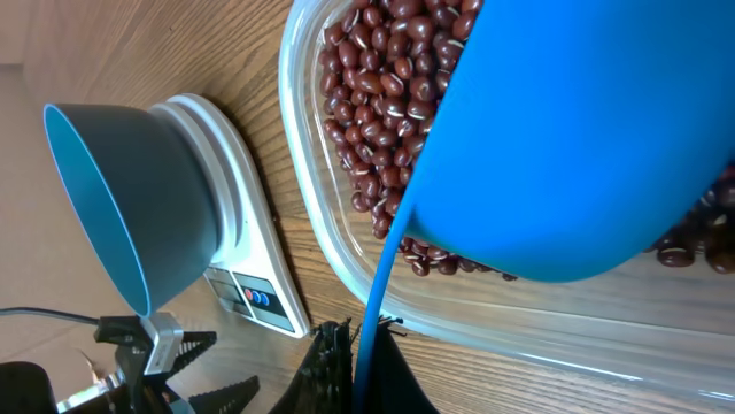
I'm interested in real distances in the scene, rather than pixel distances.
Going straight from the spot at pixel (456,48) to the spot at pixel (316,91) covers 49 millimetres.
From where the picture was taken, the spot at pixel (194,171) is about 262 millimetres away.
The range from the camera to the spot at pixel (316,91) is 130 millimetres.
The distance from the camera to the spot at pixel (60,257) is 901 millimetres.
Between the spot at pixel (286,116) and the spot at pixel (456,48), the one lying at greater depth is the spot at pixel (286,116).
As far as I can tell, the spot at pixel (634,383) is 157 millimetres from the camera.
